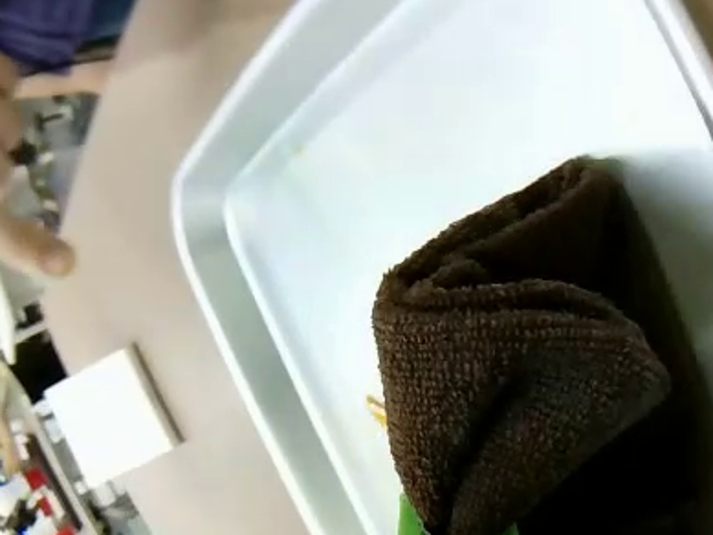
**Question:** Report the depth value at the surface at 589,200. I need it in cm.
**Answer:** 15.3

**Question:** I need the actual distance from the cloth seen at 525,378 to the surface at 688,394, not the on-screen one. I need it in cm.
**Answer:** 9.3

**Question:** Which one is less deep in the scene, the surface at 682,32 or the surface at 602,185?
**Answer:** surface at 682,32

